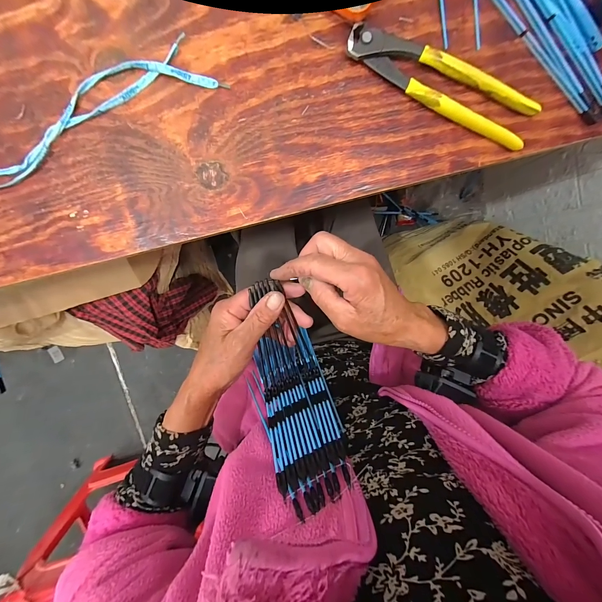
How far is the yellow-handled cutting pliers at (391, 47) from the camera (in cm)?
28.5
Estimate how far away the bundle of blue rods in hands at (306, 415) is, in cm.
26.2
